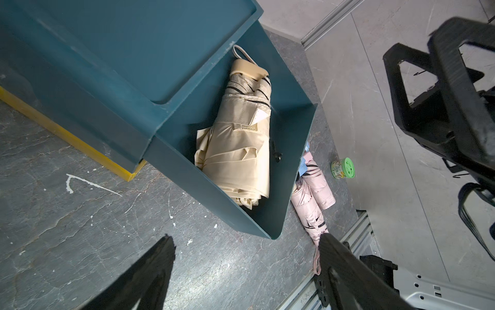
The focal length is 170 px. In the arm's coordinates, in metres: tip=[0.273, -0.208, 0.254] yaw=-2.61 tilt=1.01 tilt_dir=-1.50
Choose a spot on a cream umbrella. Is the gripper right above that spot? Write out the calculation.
Cream umbrella: at (232, 146)
Where the gripper would land: (159, 231)
Gap right in the image ≈ 0.014 m
Gap up in the image ≈ 0.073 m
Image right, in the arm's axes = (cos(yaw), sin(yaw)) = (cos(-2.61), sin(-2.61)) = (-0.862, -0.507)
Image up, in the arm's axes = (-sin(yaw), cos(yaw)) = (0.507, -0.862)
Move = gap right * image right + gap up * image up = 0.014 * (-0.862, -0.507) + 0.073 * (0.507, -0.862) = (0.025, -0.070) m
Target = tip + move = (0.273, -0.208) + (0.025, -0.070) = (0.298, -0.278) m
Length of the move = sqrt(0.025^2 + (-0.070)^2) = 0.074 m
Lined up (within 0.02 m)? 0.074 >= 0.02, so no
